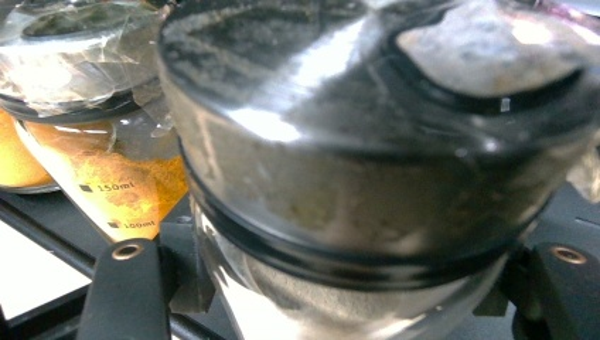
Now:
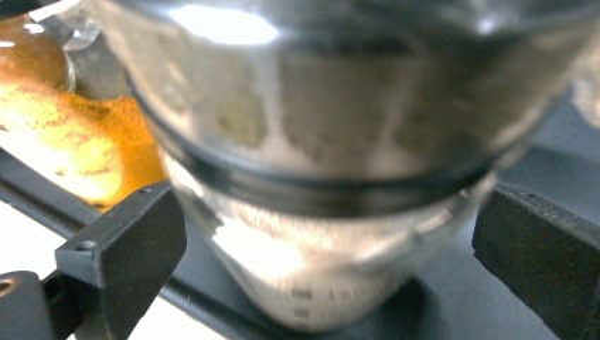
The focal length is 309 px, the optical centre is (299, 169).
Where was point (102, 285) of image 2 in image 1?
on the gripper
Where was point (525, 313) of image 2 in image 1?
out of view
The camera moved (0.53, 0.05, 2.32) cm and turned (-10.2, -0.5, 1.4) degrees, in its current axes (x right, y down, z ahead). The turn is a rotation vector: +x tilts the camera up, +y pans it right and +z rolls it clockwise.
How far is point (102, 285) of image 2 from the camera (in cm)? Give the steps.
Same point in image 1: it moves with the camera, so can't triangulate
Depth by eye ≈ 5.7 cm
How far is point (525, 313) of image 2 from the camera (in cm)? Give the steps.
Same point in image 1: out of view, so can't triangulate
Depth by eye ≈ 9.2 cm
